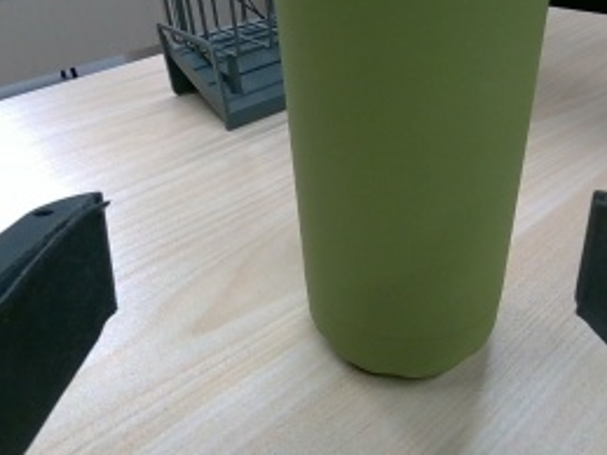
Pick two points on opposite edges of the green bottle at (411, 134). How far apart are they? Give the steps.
True size ~ 6.3 cm
Endpoints: (291, 134), (526, 134)
Size in pixels = 526 - 291 = 235 px
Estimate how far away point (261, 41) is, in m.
0.420
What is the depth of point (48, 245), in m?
0.073
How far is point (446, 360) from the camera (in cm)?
16.9
